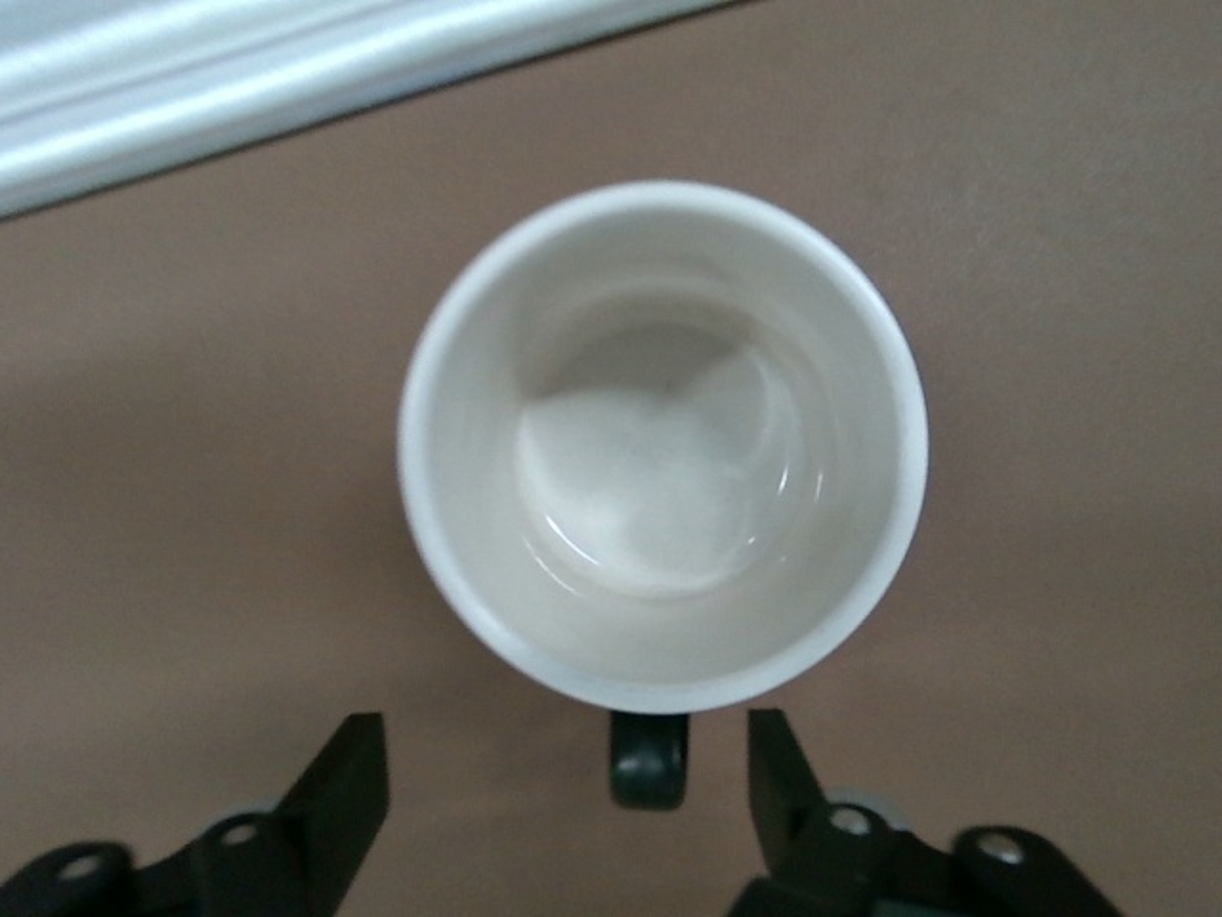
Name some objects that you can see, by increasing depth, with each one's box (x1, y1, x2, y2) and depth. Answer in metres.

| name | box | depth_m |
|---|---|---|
| white mug | [397, 181, 928, 714] | 0.204 |
| white metal rail | [0, 0, 733, 216] | 0.218 |

